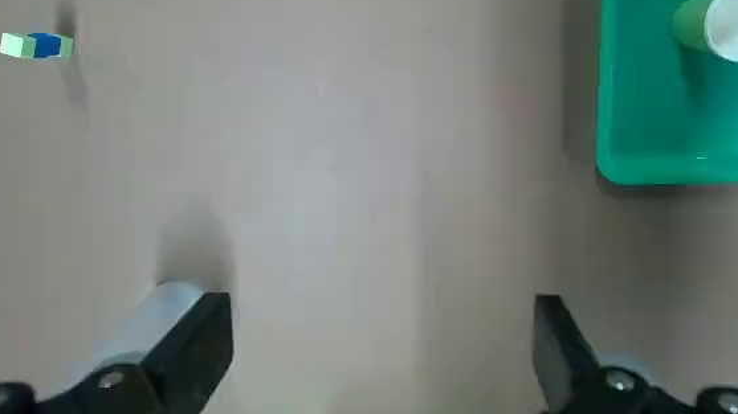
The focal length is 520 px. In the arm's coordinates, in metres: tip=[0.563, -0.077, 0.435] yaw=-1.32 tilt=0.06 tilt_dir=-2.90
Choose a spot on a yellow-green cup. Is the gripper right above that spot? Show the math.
Yellow-green cup: at (737, 21)
Where the gripper would land: (412, 110)
Offset right in the image ≈ 0.288 m
Offset up in the image ≈ 0.092 m
Image right, in the arm's axes = (cos(yaw), sin(yaw)) = (cos(-1.32), sin(-1.32)) = (0.248, -0.969)
Image up, in the arm's axes = (-sin(yaw), cos(yaw)) = (0.969, 0.248)
Move = offset right × image right + offset up × image up = 0.288 × (0.248, -0.969) + 0.092 × (0.969, 0.248) = (0.161, -0.256) m
New position = tip + move = (0.563, -0.077) + (0.161, -0.256) = (0.724, -0.333) m
Distance to move = √(0.161² + (-0.256)²) = 0.302 m
Lined up (within 0.02 m)? 0.302 ≥ 0.02, so no
